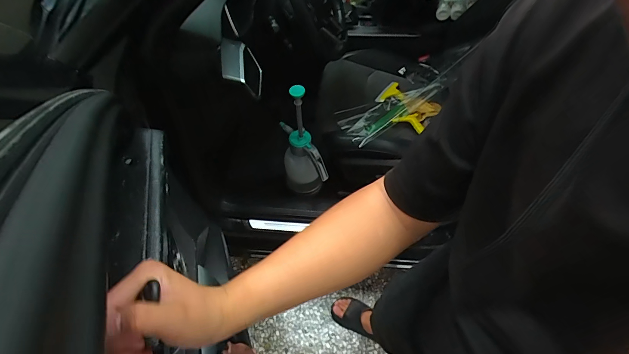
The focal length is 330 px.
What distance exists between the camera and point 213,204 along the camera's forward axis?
1.108m

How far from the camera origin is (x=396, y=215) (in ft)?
1.154

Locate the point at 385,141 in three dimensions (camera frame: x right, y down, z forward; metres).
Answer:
(0.212, -0.107, 0.978)

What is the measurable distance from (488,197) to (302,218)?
0.837 m

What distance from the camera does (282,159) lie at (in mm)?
1236

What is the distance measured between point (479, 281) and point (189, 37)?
64.2 centimetres

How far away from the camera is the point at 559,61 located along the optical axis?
0.678 ft

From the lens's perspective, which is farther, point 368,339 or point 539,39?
point 368,339

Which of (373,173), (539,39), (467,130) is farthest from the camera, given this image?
(373,173)

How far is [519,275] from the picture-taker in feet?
0.873

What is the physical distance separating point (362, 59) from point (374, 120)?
25.5 centimetres

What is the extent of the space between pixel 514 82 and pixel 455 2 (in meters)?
1.050

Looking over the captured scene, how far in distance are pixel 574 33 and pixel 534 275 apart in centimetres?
17.3

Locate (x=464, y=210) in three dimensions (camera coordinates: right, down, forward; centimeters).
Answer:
(14.1, 3.2, 30.9)

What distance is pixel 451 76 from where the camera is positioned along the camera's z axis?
107.9 centimetres

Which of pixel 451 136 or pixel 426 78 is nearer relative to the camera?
pixel 451 136

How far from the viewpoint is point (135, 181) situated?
0.466 meters

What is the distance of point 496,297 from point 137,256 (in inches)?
15.12

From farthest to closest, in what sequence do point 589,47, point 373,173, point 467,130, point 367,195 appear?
point 373,173
point 367,195
point 467,130
point 589,47

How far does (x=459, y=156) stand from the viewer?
0.292m

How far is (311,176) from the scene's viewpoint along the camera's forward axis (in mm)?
1135

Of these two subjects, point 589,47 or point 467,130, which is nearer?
point 589,47

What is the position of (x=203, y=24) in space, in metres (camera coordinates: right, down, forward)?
(-0.221, -0.305, 0.655)
